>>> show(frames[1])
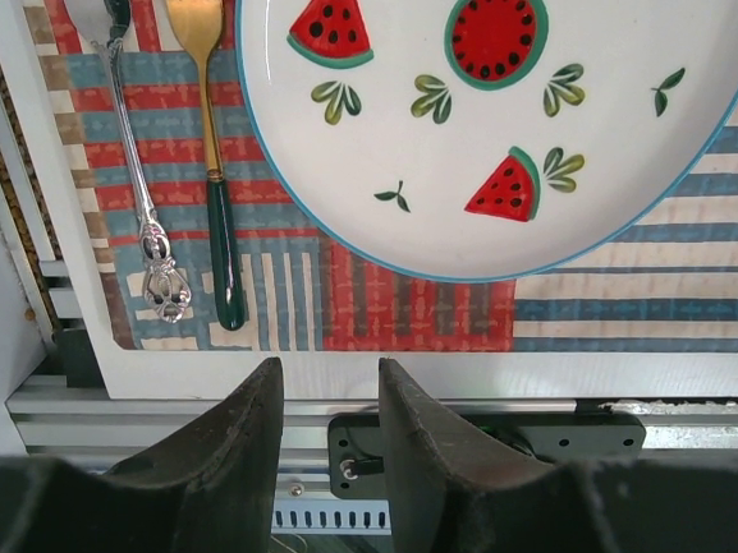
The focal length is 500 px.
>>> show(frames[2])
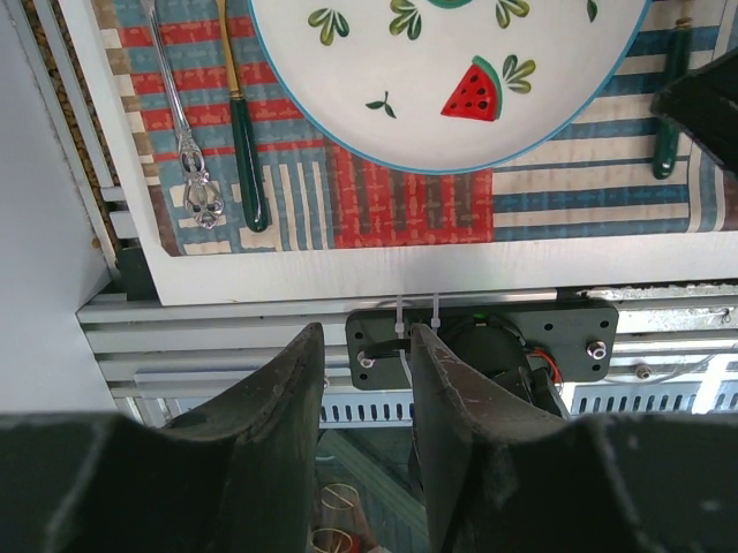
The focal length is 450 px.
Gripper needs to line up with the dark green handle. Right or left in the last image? left
